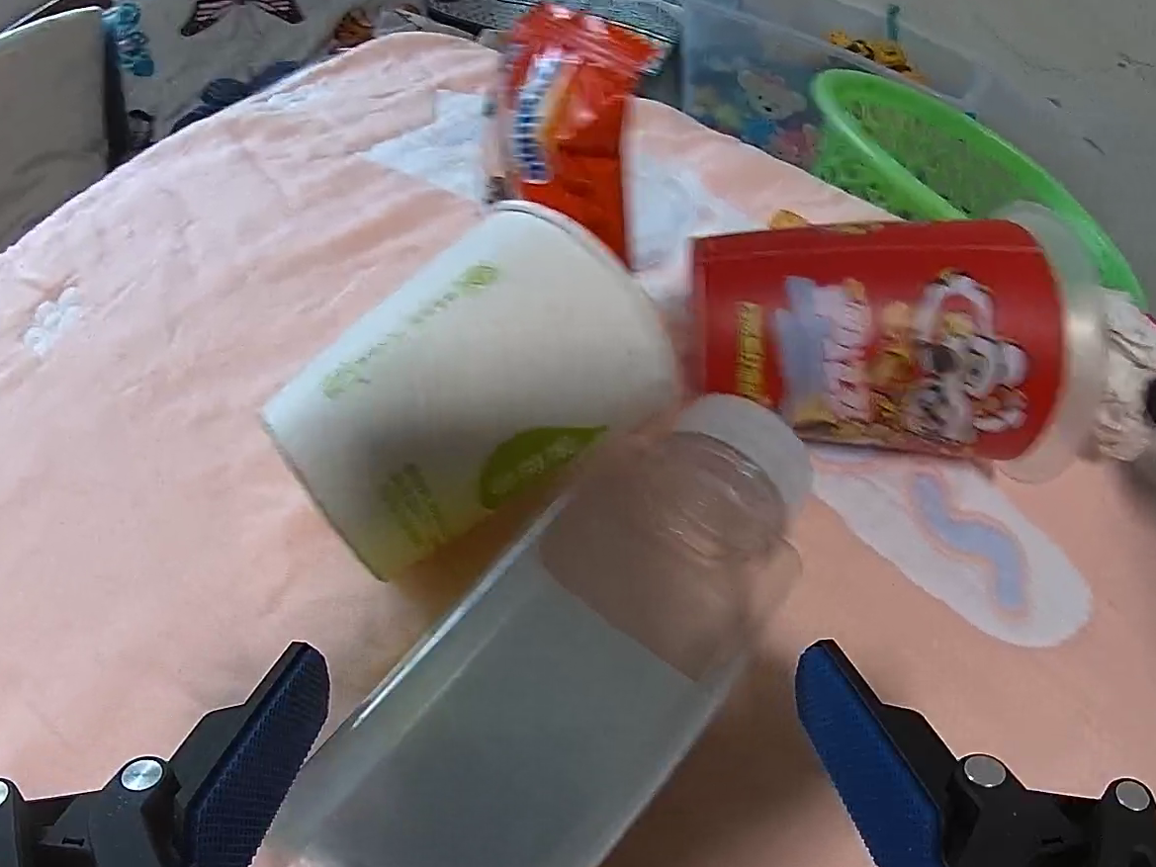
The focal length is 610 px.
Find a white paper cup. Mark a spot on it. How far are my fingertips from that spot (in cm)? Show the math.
Where the fingertips would meet: at (556, 638), depth ≈ 13.1 cm
White paper cup: at (483, 391), depth ≈ 12.5 cm
Ahead = object depth − fingertip depth = 12.5 − 13.1 = -0.6 cm
Right of the fingertips ≈ -1.5 cm
Down from the fingertips ≈ -5.3 cm
Total distance = √(ahead² + right² + down²) = √((-0.6)² + (-1.5)² + (-5.3)²) = 5.5 cm
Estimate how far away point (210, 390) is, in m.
0.190
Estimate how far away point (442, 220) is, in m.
0.237
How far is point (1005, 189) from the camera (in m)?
0.354
